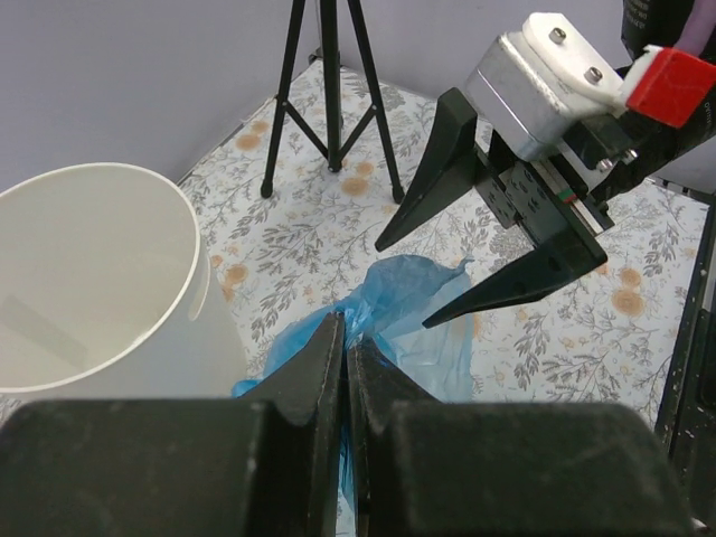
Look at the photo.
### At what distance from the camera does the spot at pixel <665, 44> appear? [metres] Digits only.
0.186

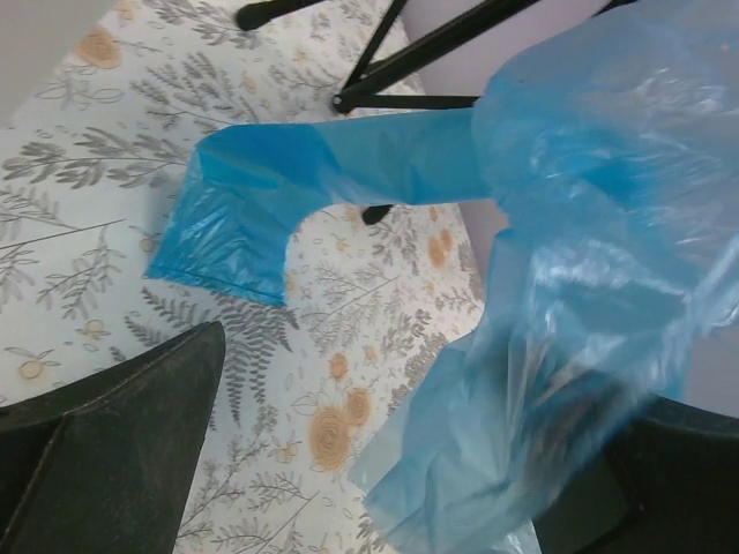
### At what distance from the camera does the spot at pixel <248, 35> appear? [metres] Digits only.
0.373

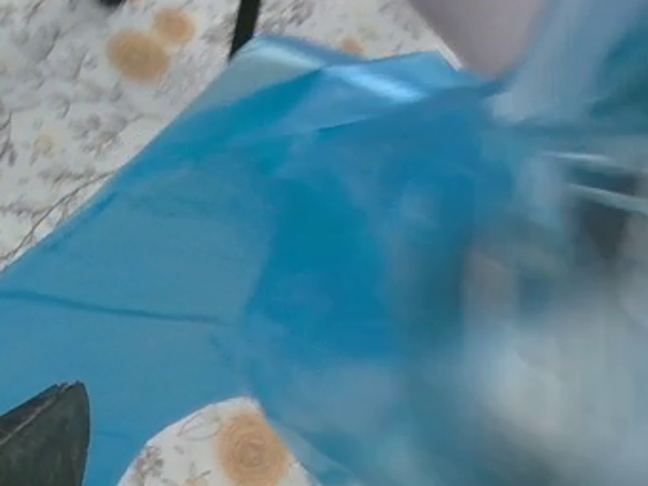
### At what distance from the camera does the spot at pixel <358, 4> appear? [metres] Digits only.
0.618

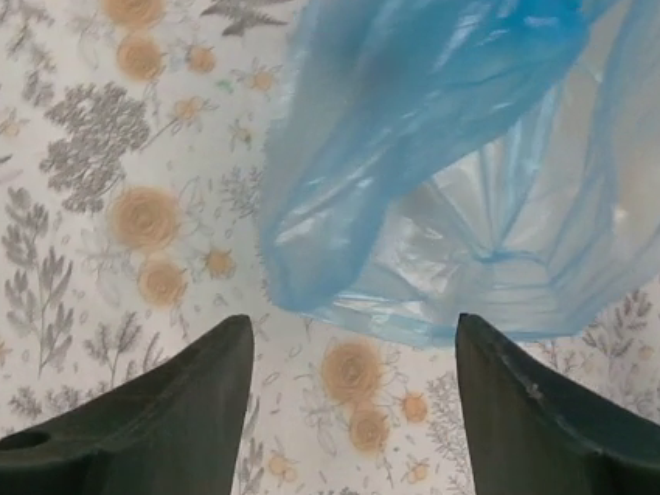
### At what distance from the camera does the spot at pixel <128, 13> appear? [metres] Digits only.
0.403

